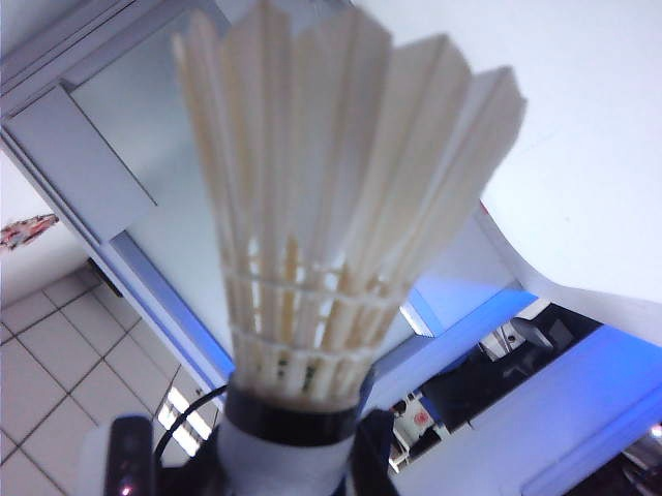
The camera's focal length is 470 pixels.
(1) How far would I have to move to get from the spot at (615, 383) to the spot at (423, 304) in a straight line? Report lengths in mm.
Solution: 325 mm
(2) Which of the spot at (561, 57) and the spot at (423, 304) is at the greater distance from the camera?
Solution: the spot at (423, 304)
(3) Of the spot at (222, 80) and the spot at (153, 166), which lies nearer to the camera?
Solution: the spot at (222, 80)
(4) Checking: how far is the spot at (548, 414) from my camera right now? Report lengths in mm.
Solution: 728 mm
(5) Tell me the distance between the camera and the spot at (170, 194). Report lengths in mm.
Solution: 632 mm
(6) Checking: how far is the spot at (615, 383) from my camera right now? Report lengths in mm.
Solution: 713 mm
